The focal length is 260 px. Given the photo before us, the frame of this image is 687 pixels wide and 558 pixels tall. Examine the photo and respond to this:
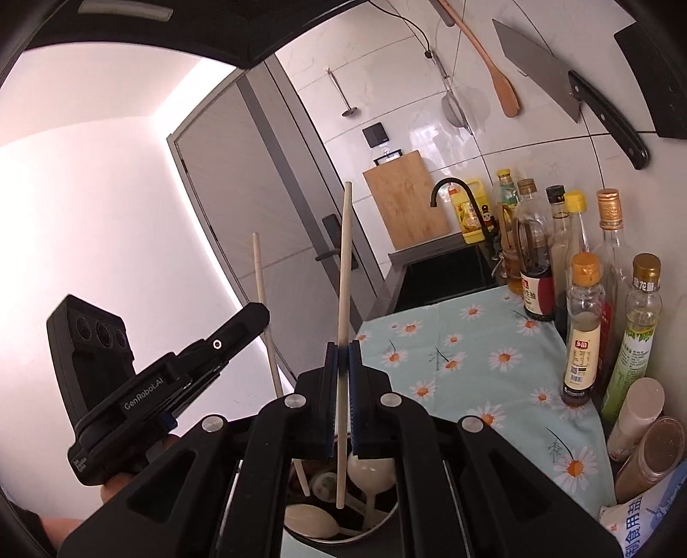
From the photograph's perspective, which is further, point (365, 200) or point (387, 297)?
point (365, 200)

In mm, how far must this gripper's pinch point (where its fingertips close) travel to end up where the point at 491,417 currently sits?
302

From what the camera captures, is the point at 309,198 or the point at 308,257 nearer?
the point at 309,198

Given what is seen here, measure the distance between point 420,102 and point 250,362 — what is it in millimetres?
1729

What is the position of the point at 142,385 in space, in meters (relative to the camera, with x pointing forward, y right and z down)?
(0.092, -0.094, 0.048)

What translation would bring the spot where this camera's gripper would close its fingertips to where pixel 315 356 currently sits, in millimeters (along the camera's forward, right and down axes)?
(1494, -159, 411)

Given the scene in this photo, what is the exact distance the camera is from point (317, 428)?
0.235 feet

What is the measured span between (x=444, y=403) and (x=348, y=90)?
1.153m

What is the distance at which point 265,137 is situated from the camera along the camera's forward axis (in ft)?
3.699

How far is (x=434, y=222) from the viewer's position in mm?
1020

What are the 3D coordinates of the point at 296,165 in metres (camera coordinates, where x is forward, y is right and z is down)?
(1.148, -0.212, -0.567)

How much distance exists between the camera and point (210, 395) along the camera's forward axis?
130.1 centimetres

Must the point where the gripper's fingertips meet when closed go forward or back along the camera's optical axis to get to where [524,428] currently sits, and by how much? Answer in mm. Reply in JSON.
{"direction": "forward", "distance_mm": 113}

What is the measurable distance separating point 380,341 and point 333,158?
832 mm

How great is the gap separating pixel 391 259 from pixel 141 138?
1738 mm

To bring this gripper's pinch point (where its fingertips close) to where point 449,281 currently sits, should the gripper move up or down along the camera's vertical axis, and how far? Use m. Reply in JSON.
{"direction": "up", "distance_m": 0.049}

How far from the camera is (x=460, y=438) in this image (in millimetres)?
60

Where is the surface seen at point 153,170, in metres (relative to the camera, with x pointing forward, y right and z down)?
(1.229, -1.179, -0.722)

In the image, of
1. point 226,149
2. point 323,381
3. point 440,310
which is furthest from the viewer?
point 226,149

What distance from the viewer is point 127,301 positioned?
40.15 inches

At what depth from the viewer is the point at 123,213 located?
3.436 ft

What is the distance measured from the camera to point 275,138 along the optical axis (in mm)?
1116

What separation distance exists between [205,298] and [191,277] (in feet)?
0.507

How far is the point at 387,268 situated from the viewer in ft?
3.955

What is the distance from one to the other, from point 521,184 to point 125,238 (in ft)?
5.347

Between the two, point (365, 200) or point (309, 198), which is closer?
point (365, 200)

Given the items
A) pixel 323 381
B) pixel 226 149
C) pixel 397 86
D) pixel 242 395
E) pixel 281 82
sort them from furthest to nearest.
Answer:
1. pixel 242 395
2. pixel 226 149
3. pixel 281 82
4. pixel 397 86
5. pixel 323 381
